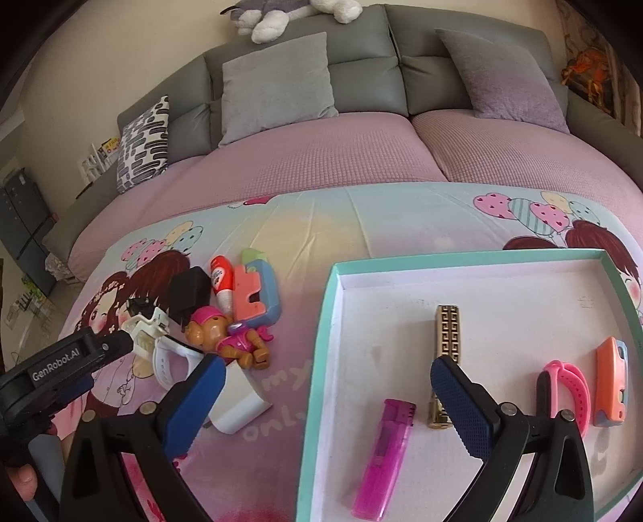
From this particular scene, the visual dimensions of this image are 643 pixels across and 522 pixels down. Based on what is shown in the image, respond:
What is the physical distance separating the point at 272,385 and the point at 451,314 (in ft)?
0.459

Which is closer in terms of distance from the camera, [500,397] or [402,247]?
[500,397]

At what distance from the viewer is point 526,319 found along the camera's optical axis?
14.8 cm

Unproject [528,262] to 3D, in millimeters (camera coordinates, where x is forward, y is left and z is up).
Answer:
(160, -175, 19)

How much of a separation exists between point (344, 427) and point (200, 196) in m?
0.520

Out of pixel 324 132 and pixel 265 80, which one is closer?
pixel 324 132

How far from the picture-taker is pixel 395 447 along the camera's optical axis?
0.118 meters

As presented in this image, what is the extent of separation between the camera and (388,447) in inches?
4.68

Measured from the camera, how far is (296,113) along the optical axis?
61.5 centimetres

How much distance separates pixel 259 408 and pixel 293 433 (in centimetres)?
3.0

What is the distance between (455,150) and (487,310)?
1.268 feet

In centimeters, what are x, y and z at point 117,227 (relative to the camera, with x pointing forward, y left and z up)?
(60.5, 71.2, 19.2)

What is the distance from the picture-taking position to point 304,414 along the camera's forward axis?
0.156 m

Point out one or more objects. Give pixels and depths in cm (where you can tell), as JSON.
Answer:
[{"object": "pink band", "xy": [567, 392]}, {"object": "gold lighter", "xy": [448, 350]}, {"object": "white plug", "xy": [237, 407], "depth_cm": 14.5}, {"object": "purple lighter", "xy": [385, 449], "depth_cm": 11.9}, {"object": "orange case", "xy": [611, 385]}, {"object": "plush husky", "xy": [281, 15]}]

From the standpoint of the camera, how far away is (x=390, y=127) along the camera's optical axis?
1.716 ft

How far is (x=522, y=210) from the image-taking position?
223 millimetres

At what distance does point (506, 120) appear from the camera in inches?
17.78

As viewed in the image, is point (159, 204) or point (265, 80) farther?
point (265, 80)
